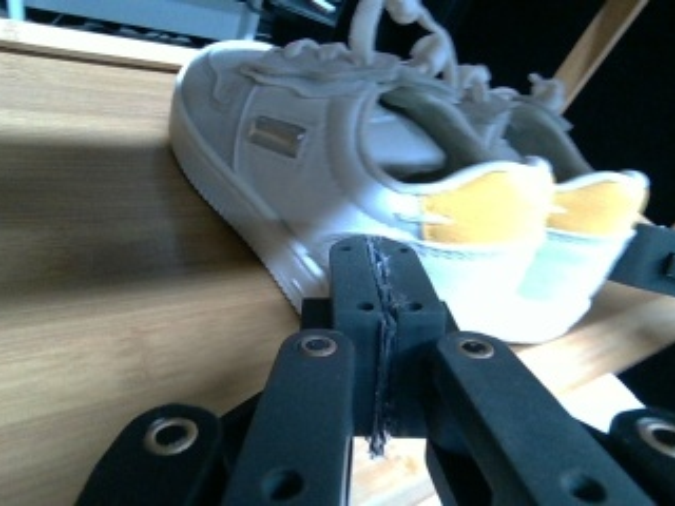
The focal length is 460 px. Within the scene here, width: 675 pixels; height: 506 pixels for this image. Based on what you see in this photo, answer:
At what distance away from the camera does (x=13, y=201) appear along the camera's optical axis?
132mm

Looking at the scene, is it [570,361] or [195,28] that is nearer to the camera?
[570,361]

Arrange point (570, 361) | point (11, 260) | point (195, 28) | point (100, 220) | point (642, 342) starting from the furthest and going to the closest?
point (195, 28) > point (642, 342) > point (570, 361) > point (100, 220) > point (11, 260)

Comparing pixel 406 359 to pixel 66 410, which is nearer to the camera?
pixel 406 359

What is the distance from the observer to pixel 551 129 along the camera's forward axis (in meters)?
0.161

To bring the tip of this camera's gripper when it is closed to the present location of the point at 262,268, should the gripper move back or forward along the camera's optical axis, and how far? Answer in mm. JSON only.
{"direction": "forward", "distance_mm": 40}

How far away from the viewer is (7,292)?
0.112 meters

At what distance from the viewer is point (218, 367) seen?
120 mm

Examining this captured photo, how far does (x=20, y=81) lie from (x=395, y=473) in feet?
0.631

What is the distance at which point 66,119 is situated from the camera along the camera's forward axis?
168 millimetres

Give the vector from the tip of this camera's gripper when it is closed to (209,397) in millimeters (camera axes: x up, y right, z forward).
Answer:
(-30, -40, 0)

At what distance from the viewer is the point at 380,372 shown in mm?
75

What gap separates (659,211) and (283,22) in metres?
1.601

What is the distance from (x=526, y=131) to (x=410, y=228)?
81 millimetres

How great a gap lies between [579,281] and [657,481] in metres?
0.112

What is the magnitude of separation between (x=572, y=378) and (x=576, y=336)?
0.084ft

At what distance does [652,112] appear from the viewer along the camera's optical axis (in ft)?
3.015

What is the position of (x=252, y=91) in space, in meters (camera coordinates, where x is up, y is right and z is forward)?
(0.049, -0.026, 0.137)

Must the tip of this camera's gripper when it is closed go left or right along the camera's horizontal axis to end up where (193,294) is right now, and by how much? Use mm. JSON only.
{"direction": "left", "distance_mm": 51}

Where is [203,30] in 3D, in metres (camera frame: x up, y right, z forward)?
(0.827, -0.498, 1.677)

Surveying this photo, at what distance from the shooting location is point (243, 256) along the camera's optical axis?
154 mm

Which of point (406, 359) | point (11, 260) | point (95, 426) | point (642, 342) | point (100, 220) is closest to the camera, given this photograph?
point (406, 359)

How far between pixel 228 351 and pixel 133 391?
2.6 centimetres

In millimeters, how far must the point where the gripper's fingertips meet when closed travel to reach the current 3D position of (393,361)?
40

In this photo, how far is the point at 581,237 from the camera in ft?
0.459

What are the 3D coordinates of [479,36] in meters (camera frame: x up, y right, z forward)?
(0.638, 0.420, 1.346)

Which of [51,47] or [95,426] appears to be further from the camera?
[51,47]
